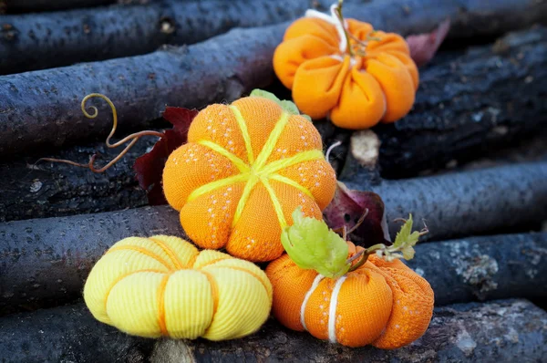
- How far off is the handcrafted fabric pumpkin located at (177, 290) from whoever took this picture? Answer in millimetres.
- Around 404 mm
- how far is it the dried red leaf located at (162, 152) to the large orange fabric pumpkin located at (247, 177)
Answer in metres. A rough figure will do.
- Around 0.07 m
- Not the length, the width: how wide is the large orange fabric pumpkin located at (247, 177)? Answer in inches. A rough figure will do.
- Around 3 in
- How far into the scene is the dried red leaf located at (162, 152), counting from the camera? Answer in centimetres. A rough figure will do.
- Around 51 cm
